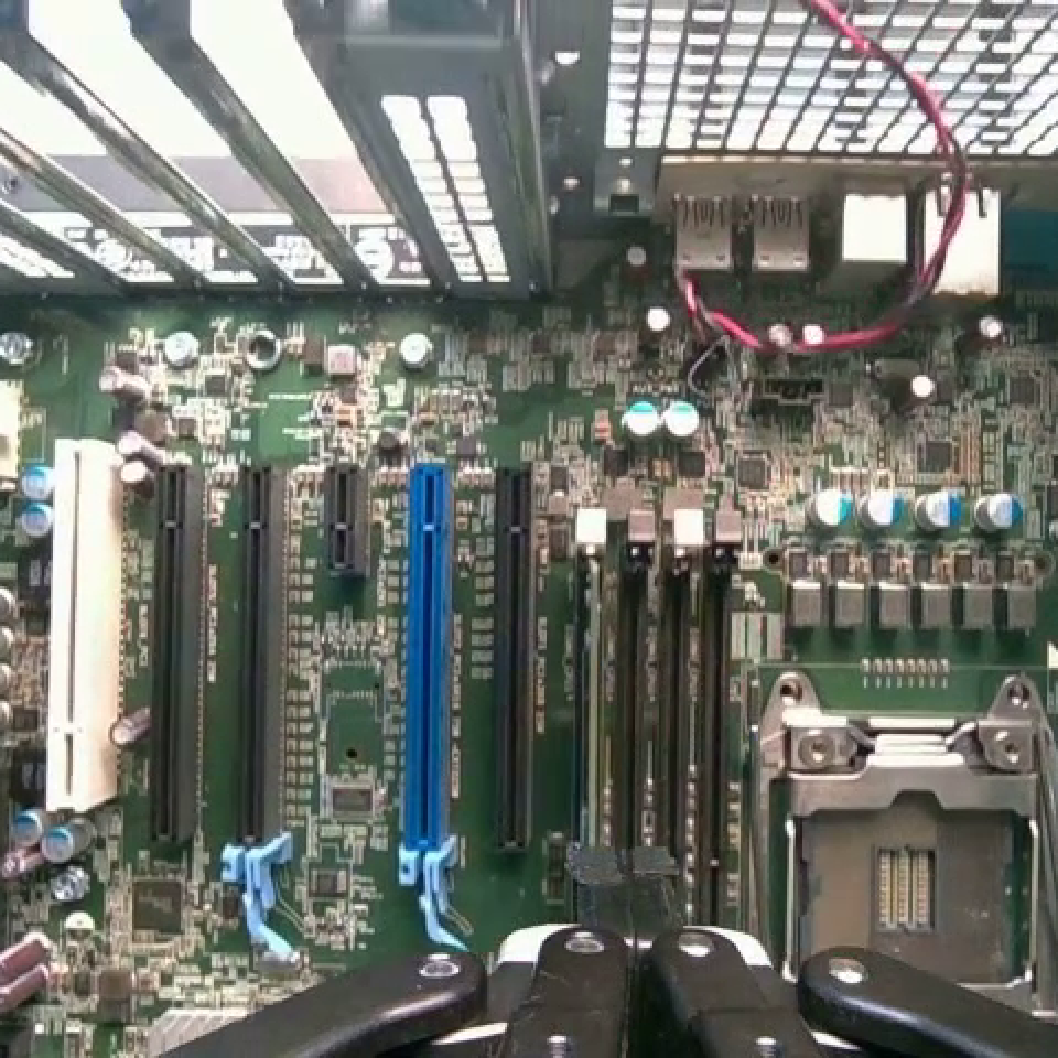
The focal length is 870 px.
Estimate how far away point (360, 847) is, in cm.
21.2
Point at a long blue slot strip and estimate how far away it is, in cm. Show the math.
Position in the image: (428, 854)
Edges: (421, 463), (431, 937)
Apparent span = √((431 - 421)² + (937 - 463)²) = 474 px
True span ≈ 10.9 cm
Depth = focal length · true span / apparent span = 870 · 10.9 / 474 = 20.0 cm
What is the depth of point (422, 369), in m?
0.215
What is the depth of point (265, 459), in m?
0.215
